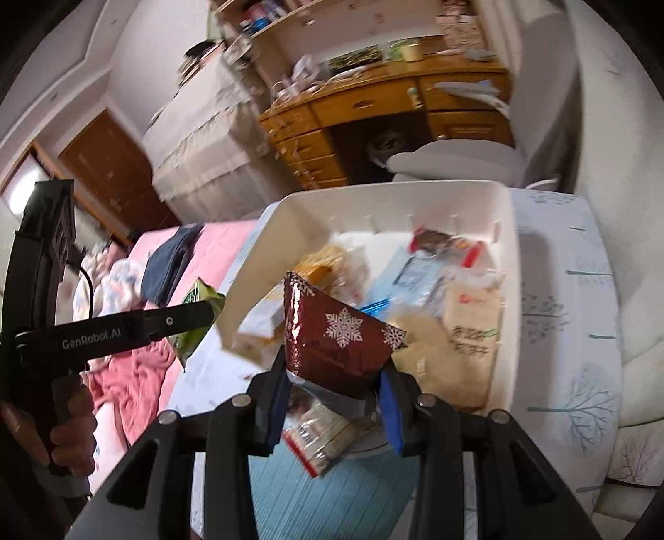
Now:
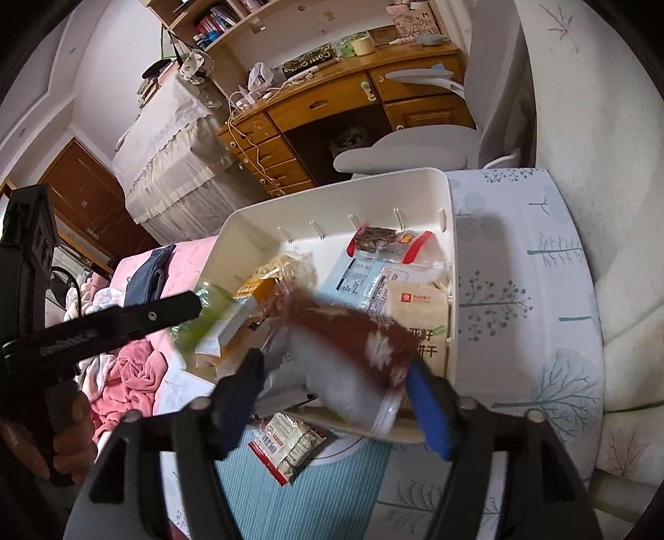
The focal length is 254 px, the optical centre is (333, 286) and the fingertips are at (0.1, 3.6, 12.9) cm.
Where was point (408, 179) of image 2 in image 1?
[470, 189]
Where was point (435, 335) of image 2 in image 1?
[488, 336]
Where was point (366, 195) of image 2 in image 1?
[426, 198]
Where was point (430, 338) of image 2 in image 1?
[483, 339]
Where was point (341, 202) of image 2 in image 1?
[401, 201]
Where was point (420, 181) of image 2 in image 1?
[480, 192]
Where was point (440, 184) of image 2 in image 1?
[499, 198]
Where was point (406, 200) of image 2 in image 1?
[463, 208]
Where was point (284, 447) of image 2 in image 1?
[321, 438]
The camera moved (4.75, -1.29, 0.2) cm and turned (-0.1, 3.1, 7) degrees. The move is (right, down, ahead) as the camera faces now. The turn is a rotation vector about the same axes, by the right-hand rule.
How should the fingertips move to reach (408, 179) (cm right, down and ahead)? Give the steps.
Match in image 1: (470, 189)
Lens distortion: too large to triangulate
Depth by eye ≈ 24.6 cm
Right of the camera ≈ 8.0 cm
Down from the camera ≈ -11.4 cm
Offset = (right, down, depth) − fingertips = (8.0, -11.4, 24.6) − (0.1, 3.6, 12.9) = (7.9, -15.0, 11.7) cm
Would closing now pinch that exact spot? no
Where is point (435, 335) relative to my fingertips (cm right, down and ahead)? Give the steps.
Match in image 1: (488, 336)
Lens distortion: too large to triangulate
Depth by eye ≈ 20.3 cm
Right of the camera ≈ 8.8 cm
Down from the camera ≈ 4.2 cm
Offset = (right, down, depth) − fingertips = (8.8, 4.2, 20.3) − (0.1, 3.6, 12.9) = (8.7, 0.6, 7.4) cm
Would closing now pinch that exact spot? no
